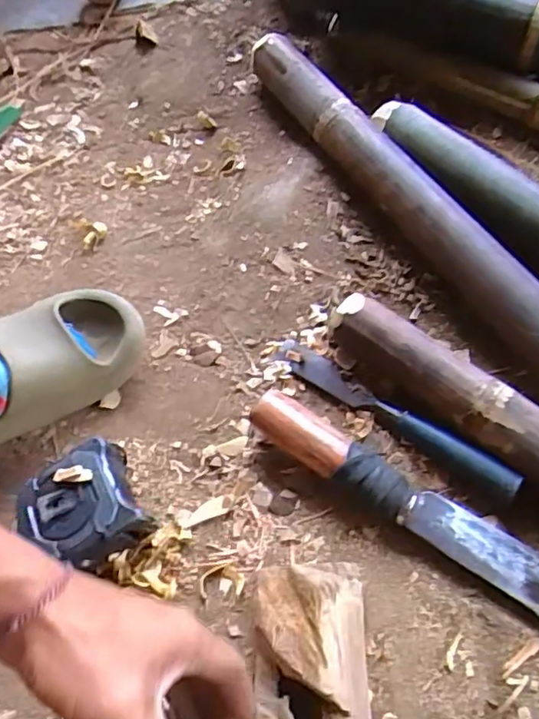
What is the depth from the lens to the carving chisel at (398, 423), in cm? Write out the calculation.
Opposite edges: (280, 343), (515, 495)
Physical size parallel to the image plane ≈ 22.5 cm
Size in pixels = √((515 − 280)² + (495 − 343)²) = 280 px
Focal length ≈ 570 px
Depth = focal length × physical size ÷ size in pixels = 570 × 22.5 ÷ 280 = 45.8 cm
